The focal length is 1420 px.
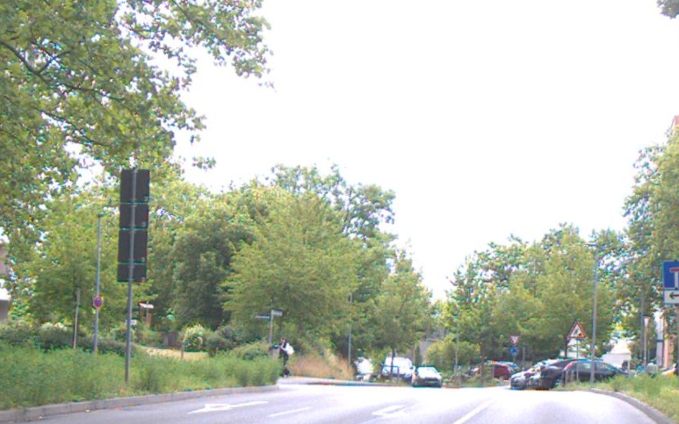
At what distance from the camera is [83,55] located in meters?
20.5

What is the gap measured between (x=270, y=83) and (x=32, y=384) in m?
6.87

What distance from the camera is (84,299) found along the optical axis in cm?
5804

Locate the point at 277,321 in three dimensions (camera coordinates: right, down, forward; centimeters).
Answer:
(-291, 484, 6559)

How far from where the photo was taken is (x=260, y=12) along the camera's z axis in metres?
24.4

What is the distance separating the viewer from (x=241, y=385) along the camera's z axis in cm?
3164

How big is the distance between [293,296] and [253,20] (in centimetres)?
4178

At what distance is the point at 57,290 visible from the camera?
5903 cm

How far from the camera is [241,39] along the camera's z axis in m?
23.6

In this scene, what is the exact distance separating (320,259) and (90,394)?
143 feet

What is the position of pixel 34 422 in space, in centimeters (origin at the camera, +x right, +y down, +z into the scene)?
(-415, 275, 1927)

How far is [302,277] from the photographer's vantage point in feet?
212

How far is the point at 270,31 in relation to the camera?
2375 cm

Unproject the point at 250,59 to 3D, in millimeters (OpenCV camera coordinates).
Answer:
(-1484, -2425, 23924)

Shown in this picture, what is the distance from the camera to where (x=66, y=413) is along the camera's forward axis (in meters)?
21.4
